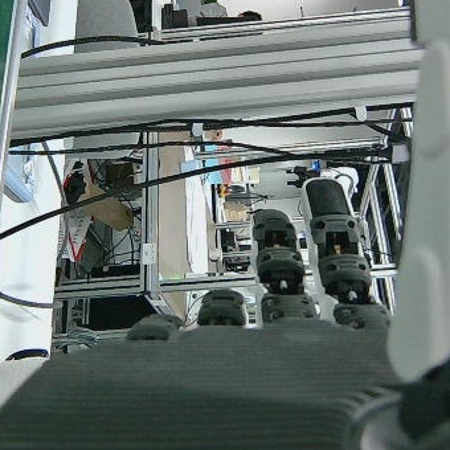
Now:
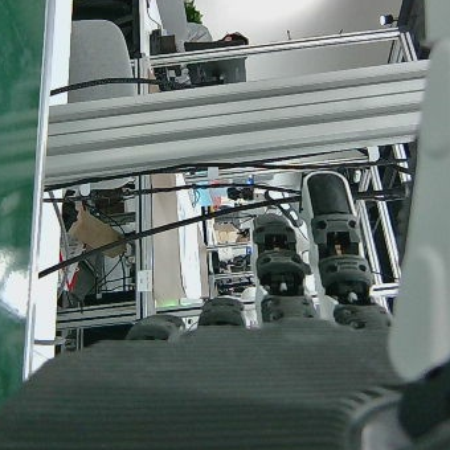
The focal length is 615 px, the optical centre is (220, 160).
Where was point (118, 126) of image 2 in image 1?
[106, 79]
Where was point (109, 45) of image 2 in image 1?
[116, 14]
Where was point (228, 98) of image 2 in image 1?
[218, 53]
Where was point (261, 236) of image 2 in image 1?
moved
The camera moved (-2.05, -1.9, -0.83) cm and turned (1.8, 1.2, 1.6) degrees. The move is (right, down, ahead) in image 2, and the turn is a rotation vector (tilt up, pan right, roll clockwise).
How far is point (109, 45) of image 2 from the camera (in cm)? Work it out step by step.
Same point in image 1: (116, 14)
Lens distortion: small
Corrected for the turn = (116, 14) rotated by (-1.8, -1.2, -1.6) degrees = (100, 37)
Disparity in x = 100 - 109 = -9 px, too small to triangulate
Depth ≈ 156.5 cm
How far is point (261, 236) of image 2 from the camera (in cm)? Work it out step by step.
Same point in image 1: it moved, so can't triangulate
Depth ≈ 23.9 cm
